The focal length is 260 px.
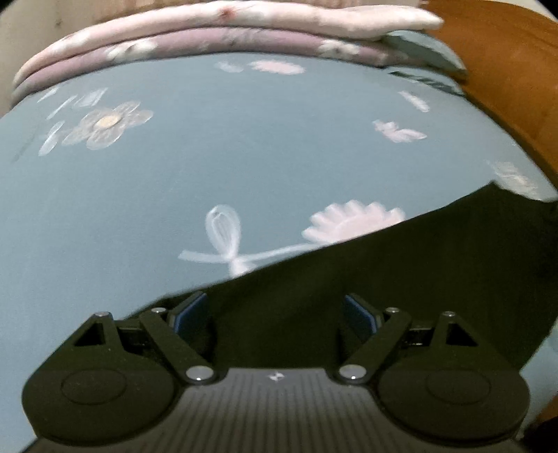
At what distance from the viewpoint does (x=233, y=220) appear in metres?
0.25

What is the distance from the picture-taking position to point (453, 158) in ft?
1.35

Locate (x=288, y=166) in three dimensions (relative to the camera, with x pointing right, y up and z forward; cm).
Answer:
(1.6, 8.7, 31.8)

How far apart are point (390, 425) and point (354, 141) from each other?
1.324ft

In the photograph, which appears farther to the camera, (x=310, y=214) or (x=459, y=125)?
(x=459, y=125)

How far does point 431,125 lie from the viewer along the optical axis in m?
0.50

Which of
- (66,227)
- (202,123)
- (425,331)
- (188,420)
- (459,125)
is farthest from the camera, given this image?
(459,125)

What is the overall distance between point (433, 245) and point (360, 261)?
0.10 m

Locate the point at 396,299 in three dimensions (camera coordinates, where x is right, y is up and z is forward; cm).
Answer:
(10.3, -5.5, 20.2)

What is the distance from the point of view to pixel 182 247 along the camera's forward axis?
0.741 ft

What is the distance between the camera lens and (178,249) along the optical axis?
223mm

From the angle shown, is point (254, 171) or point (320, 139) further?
point (320, 139)

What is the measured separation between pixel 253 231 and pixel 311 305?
92 mm

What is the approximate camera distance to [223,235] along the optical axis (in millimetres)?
238

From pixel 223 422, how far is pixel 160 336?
0.05m

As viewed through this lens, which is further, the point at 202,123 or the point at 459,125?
the point at 459,125

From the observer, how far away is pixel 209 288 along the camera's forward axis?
189mm

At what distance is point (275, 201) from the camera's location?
27.4 cm

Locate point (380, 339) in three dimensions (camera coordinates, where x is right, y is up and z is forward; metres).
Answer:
(0.035, -0.035, 0.079)

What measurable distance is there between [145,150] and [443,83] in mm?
1170

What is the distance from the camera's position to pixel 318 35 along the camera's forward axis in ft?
2.45

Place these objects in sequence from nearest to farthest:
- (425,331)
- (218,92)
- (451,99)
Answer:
(425,331) < (218,92) < (451,99)

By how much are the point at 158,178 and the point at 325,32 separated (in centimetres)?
88.0
